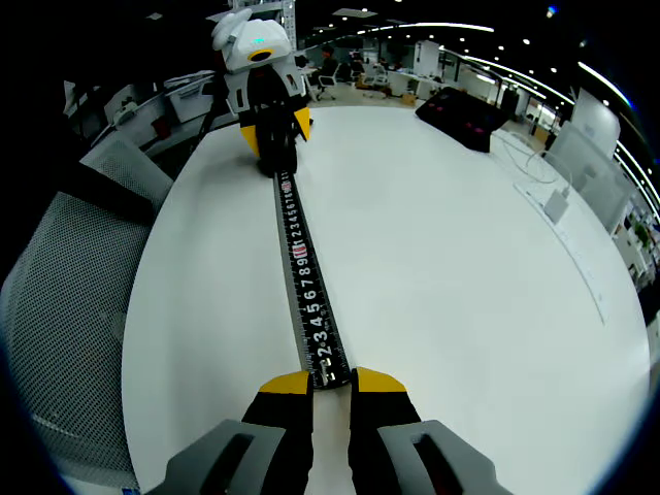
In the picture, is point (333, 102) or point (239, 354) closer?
point (239, 354)

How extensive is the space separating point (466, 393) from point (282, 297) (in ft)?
0.50

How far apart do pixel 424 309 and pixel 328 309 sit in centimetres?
7.1

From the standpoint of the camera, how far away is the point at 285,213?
0.21m

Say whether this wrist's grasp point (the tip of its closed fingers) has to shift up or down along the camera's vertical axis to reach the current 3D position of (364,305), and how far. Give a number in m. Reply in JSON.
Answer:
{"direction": "up", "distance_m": 0.031}

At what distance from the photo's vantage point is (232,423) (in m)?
0.05

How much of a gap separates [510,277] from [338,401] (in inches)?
7.59

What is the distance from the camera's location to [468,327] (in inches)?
5.47

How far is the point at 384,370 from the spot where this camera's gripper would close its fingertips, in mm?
31

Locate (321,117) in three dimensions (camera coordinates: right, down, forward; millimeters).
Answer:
(-22, -326, 410)

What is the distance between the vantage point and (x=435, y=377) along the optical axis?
12.0 cm

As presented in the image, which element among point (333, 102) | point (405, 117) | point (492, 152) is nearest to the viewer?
point (492, 152)

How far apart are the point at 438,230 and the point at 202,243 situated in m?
0.24

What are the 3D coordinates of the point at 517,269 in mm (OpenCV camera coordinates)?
(194, 7, 167)

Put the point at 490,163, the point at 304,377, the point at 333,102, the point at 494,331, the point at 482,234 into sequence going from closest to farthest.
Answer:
the point at 304,377 → the point at 494,331 → the point at 482,234 → the point at 490,163 → the point at 333,102

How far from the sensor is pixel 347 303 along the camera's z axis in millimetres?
155

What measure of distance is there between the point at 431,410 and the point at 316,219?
18.8 centimetres

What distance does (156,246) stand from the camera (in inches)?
7.80

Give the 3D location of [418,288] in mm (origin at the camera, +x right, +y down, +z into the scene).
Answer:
(68, 20, 161)

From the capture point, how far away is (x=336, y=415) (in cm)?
11.0

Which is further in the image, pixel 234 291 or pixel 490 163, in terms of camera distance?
pixel 490 163

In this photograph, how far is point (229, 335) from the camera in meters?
0.14

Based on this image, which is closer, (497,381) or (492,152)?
(497,381)

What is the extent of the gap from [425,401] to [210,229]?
247mm

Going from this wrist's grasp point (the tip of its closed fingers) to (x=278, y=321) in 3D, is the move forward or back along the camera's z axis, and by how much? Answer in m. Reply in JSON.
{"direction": "forward", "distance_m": 0.023}

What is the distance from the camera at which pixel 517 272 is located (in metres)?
0.17

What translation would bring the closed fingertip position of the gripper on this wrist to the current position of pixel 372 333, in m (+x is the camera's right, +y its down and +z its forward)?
(0.024, -0.014, 0.016)
